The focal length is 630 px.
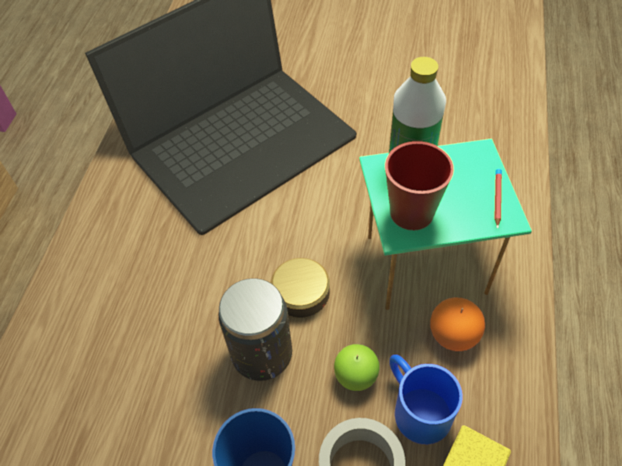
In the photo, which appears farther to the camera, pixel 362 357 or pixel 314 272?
pixel 314 272

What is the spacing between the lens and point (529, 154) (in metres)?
1.07

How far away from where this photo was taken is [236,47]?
1101mm

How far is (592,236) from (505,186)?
133.5cm

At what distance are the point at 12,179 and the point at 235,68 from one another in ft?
4.40

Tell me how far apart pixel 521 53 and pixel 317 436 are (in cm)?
83.5

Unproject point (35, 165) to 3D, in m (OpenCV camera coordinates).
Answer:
(-0.976, -0.238, 2.240)

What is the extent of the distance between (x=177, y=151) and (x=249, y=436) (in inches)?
20.85

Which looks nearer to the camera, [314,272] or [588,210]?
[314,272]

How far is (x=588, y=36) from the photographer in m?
2.54

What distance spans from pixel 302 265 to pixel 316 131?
0.29m

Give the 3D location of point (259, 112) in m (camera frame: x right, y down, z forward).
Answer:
(-0.093, -0.217, 1.135)

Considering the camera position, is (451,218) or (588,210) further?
(588,210)

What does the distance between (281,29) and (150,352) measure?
0.73 m

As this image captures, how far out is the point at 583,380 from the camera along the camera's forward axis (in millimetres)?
1717

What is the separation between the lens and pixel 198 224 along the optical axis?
99.7 cm

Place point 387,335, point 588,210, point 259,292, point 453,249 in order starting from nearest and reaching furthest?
point 259,292 < point 387,335 < point 453,249 < point 588,210

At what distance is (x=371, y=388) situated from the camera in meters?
0.84

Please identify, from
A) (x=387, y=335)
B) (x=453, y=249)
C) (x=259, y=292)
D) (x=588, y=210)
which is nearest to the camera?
(x=259, y=292)

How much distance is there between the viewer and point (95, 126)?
7.680 feet

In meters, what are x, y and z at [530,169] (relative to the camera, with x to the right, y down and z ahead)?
(0.366, -0.105, 1.053)

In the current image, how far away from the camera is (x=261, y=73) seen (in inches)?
46.10

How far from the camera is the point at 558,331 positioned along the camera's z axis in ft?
5.92
